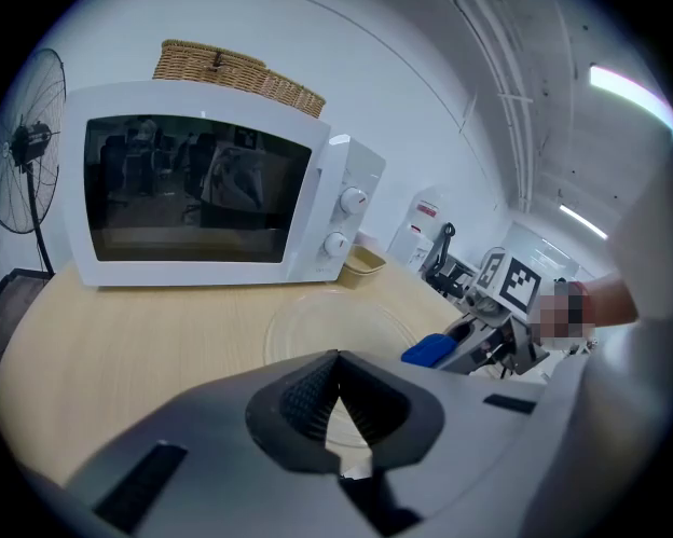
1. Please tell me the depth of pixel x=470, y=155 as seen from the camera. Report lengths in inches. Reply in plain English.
The distance from the camera to pixel x=470, y=155 is 58.3 inches.
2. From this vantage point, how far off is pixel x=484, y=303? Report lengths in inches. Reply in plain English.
The depth of pixel x=484, y=303 is 6.7 inches.
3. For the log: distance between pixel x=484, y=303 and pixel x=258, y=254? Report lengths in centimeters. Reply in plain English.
The estimated distance from pixel x=258, y=254 to pixel x=484, y=303 is 32.1 centimeters.
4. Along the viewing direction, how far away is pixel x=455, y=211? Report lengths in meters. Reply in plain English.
The distance from the camera to pixel x=455, y=211 is 1.925 meters.
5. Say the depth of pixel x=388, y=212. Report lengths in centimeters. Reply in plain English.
Pixel x=388, y=212 is at a depth of 144.3 centimeters.
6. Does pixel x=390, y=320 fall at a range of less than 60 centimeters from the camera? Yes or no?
yes
